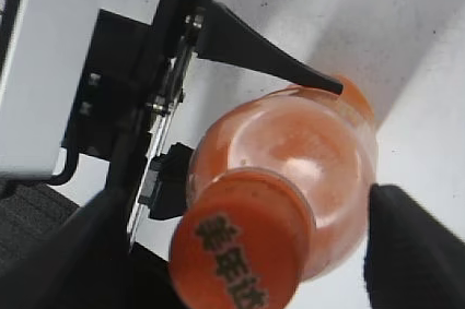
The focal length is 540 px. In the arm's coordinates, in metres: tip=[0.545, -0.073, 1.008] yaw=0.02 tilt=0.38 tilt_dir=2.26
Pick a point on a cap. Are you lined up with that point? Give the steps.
Cap: pixel (239, 252)
Spot straight below the gripper: (249, 229)
Gap right in the image ≈ 0.000 m
Gap up in the image ≈ -0.002 m
Image right, in the arm's axes = (cos(yaw), sin(yaw)) = (cos(0.02), sin(0.02)) = (1.000, 0.020)
Image up, in the arm's axes = (-sin(yaw), cos(yaw)) = (-0.020, 1.000)
Move = gap right × image right + gap up × image up = 0.000 × (1.000, 0.020) + (-0.002) × (-0.020, 1.000) = (0.000, -0.002) m
New position = tip + move = (0.545, -0.073) + (0.000, -0.002) = (0.545, -0.075) m
Length of the move = √(0.000² + (-0.002)²) = 0.002 m
Lined up (within 0.02 m)? 0.002 < 0.02, so yes
